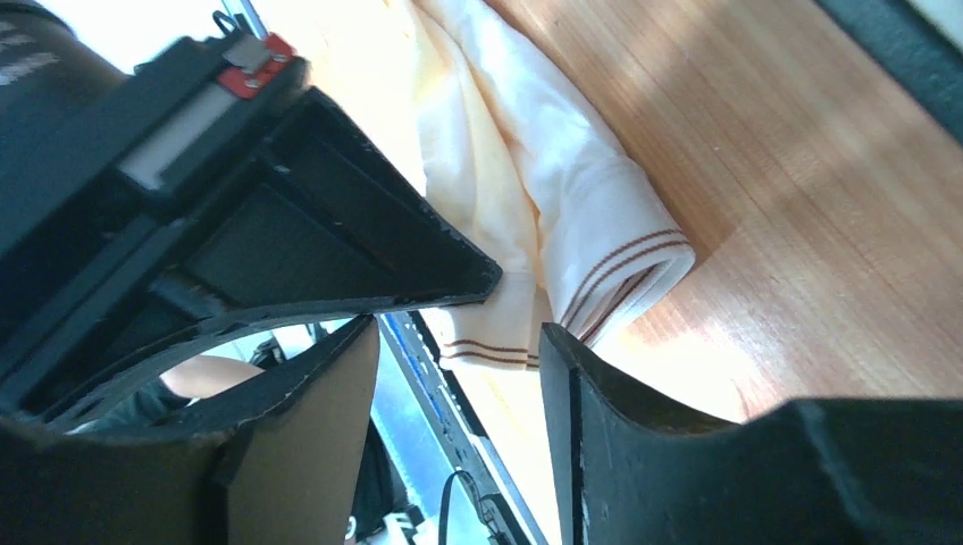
What is the separation between the fingertips and the garment at (443, 82)? Roughly is fine. Write numbers in words. Answer: Ten centimetres.
